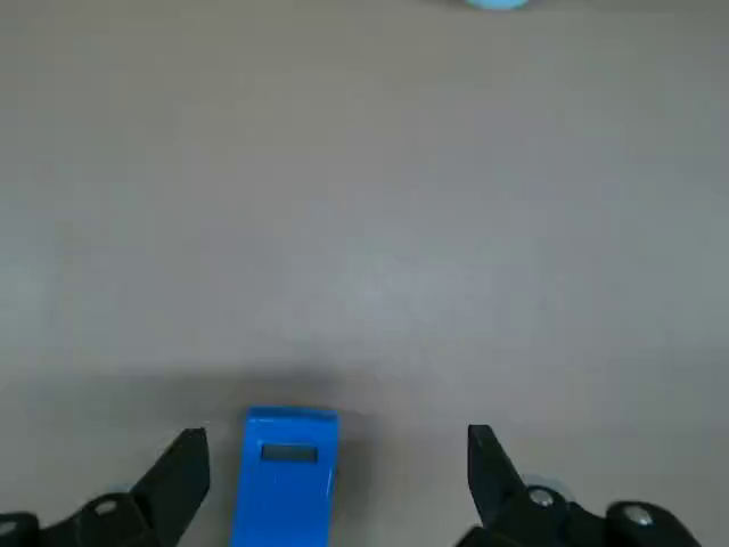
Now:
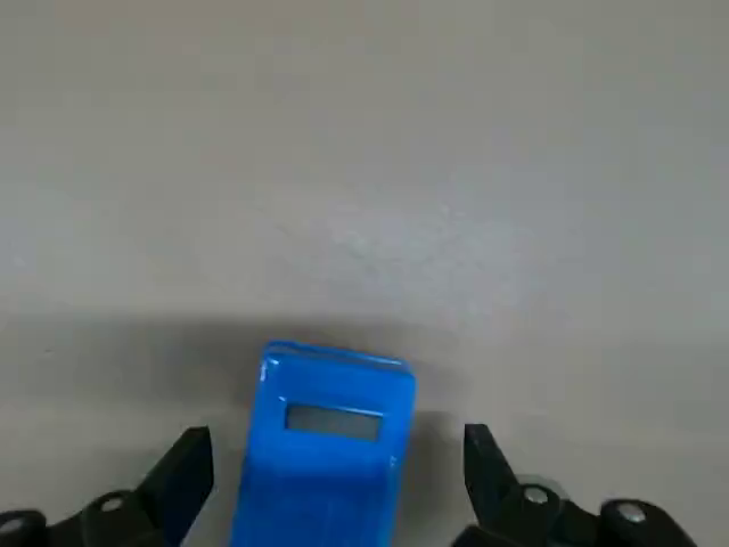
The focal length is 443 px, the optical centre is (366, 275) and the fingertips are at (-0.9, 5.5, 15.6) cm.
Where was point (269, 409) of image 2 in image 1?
[252, 449]
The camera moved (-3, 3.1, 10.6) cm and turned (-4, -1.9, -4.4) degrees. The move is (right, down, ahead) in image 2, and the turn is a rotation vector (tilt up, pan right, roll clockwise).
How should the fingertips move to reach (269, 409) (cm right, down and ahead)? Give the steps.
Same point in image 1: (252, 449)
Lens distortion: small, but the shift is too small to rely on once the turn is undone
Depth by eye ≈ 14.2 cm
Right of the camera = (x - centre x) · depth / focal length = (269 - 366) · 14.2 / 443 = -3.1 cm
Down from the camera = (y - centre y) · depth / focal length = (409 - 275) · 14.2 / 443 = 4.3 cm
From the fingertips = (right, down, depth) - fingertips = (-3.1, 4.3, 14.2) - (-0.9, 5.5, 15.6) = (-2.2, -1.2, -1.4) cm
Is that point where the fingertips would close? maybe
